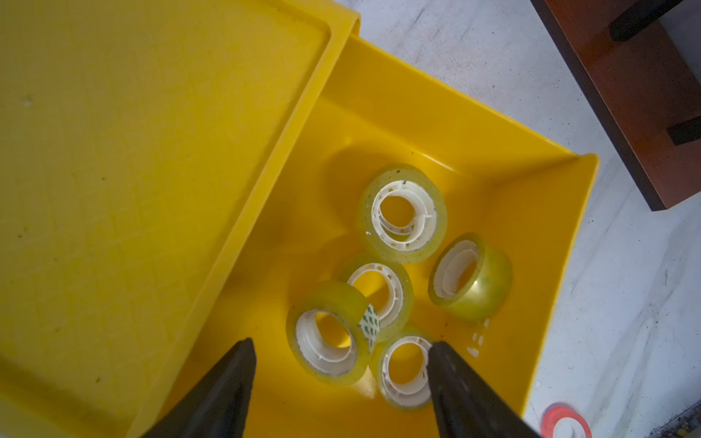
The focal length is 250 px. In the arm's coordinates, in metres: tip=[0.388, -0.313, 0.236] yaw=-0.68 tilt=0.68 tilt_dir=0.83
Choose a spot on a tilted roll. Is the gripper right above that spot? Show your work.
Tilted roll: at (328, 333)
Where the gripper would land: (342, 338)
Error right in the picture ≈ -0.008 m
Error up in the picture ≈ -0.005 m (measured parallel to the ground, though from here the point appears above the landing spot)
Picture right, in the arm's axes = (cos(yaw), sin(yaw)) = (cos(-0.68), sin(-0.68)) = (0.778, -0.629)
Picture up, in the arm's axes = (-sin(yaw), cos(yaw)) = (0.629, 0.778)
Move = error right × picture right + error up × picture up = -0.008 × (0.778, -0.629) + (-0.005) × (0.629, 0.778) = (-0.009, 0.001) m
Target = tip + move = (0.388, -0.313) + (-0.009, 0.001) = (0.379, -0.312) m
Length of the move = √((-0.009)² + 0.001²) = 0.009 m
Lined up (within 0.02 m)? 0.009 < 0.02, so yes
